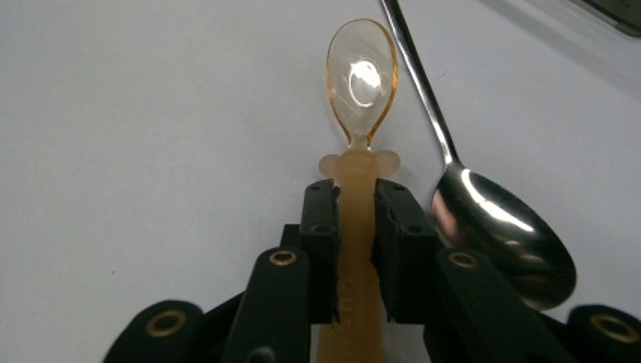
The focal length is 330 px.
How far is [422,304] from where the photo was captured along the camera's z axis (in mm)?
73

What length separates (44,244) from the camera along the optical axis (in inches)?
4.23

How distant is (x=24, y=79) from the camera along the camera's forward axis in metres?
0.130

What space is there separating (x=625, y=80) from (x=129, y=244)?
0.200 m

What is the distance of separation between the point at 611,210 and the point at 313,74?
117 millimetres

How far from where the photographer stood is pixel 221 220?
0.111 m

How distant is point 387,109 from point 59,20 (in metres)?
0.146

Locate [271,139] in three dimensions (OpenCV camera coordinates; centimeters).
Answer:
(-1.8, -1.5, 12.2)

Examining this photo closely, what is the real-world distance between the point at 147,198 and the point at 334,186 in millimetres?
67

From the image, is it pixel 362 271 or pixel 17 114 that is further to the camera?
pixel 17 114

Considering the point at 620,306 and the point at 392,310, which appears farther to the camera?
the point at 620,306

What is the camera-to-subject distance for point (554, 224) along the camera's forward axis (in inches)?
4.38

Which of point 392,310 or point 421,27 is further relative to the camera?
point 421,27

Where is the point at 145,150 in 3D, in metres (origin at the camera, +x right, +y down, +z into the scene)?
(-0.064, -0.011, 0.120)

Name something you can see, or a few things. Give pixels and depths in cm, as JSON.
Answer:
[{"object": "translucent amber plastic spoon", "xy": [362, 83], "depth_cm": 11.1}, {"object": "steel spoon", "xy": [499, 233], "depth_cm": 8.6}]

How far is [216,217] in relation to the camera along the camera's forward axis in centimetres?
11.1

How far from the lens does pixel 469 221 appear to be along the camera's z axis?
0.089m

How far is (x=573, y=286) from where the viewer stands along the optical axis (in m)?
0.094
